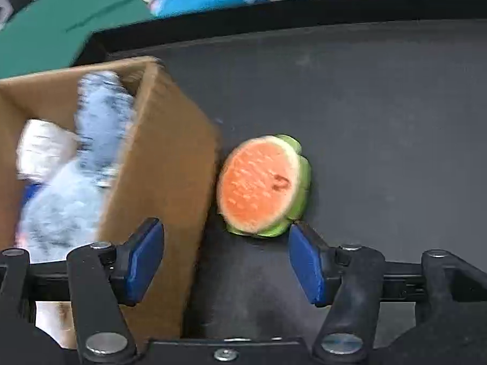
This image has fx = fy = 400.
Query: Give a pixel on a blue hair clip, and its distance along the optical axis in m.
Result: The camera can't see the blue hair clip from here.
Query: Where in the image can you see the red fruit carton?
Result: I can't tell, because I don't see any red fruit carton.
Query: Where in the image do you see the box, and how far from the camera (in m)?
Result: (161,153), 0.196 m
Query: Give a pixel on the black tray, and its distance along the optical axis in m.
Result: (402,110), 0.241 m
